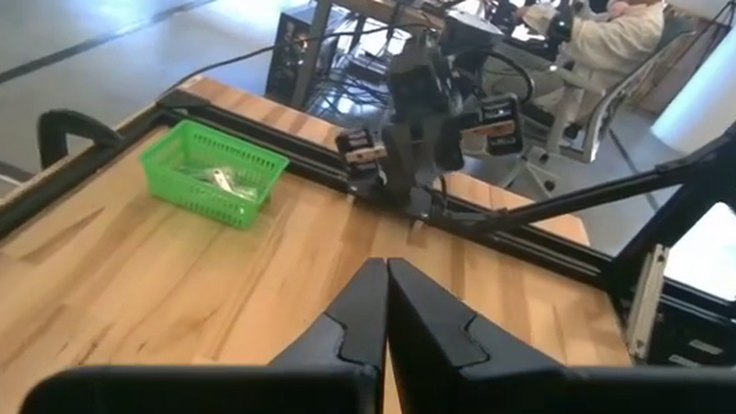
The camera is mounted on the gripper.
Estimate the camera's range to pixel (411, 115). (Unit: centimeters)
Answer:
It's about 43.7 centimeters away.
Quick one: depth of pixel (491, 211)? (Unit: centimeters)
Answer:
It's about 66.5 centimeters away.
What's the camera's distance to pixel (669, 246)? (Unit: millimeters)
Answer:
It's 609 millimeters away.
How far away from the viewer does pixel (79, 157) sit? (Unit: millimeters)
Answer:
About 521 millimeters from the camera.
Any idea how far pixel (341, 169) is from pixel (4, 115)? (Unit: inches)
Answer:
Looks like 76.3 inches.
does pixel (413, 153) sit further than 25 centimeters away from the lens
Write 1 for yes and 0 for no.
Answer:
1
